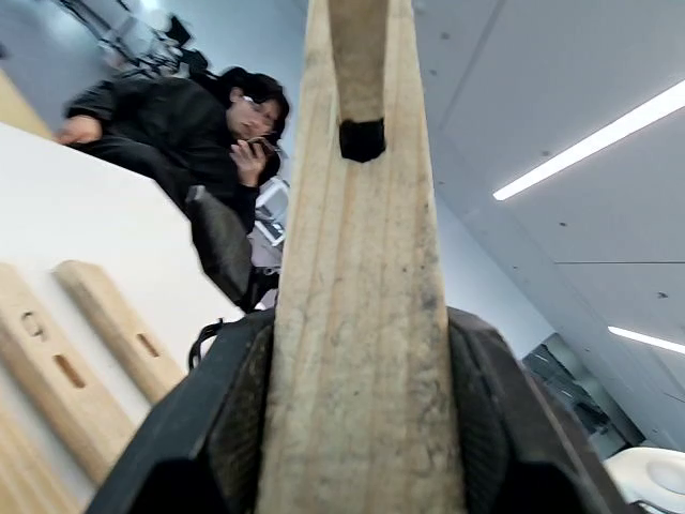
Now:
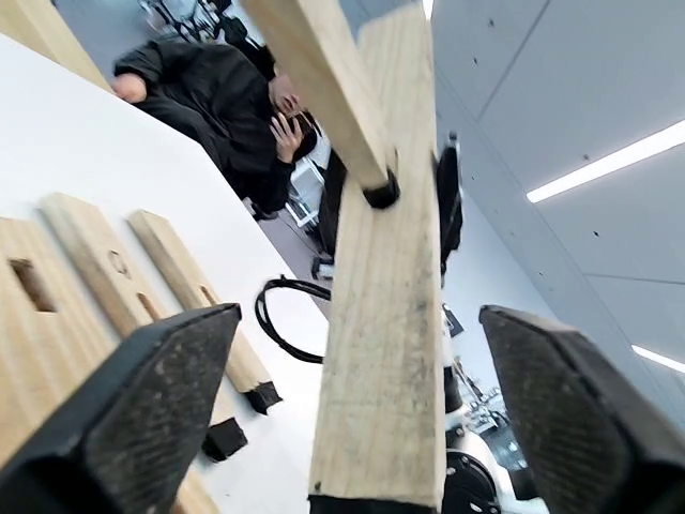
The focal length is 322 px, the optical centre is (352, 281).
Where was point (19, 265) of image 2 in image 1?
out of view
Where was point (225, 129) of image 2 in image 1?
[184, 159]
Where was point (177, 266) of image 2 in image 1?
[109, 316]
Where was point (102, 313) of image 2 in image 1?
[15, 382]
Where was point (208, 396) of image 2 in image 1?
on the gripper
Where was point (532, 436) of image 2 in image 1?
on the gripper
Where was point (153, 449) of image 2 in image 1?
on the gripper
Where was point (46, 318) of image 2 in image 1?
out of view
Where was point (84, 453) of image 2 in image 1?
on the gripper
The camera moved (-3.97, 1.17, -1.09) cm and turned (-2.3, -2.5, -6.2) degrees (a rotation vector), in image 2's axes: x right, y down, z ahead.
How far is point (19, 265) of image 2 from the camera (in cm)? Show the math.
Match in image 1: out of view, so can't triangulate
Depth by eye ≈ 19.5 cm
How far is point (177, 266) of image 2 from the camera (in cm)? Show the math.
Match in image 1: (109, 316)
Lens distortion: small
With the camera's turn undone = (109, 316) rotated by (2.3, 2.5, 6.2) degrees = (129, 277)
Shift in x = 129 - 177 = -48 px
Pixels from centre = 129 - 352 = -223 px
Depth = (focal length × move right - pixels from centre × move ahead) / shift = (322 × (-3.97) - (-223) × (-1.09)) / (-48) = (-1278.34 - 243.07) / (-48) = -1521.41 / (-48) = 31.7 cm
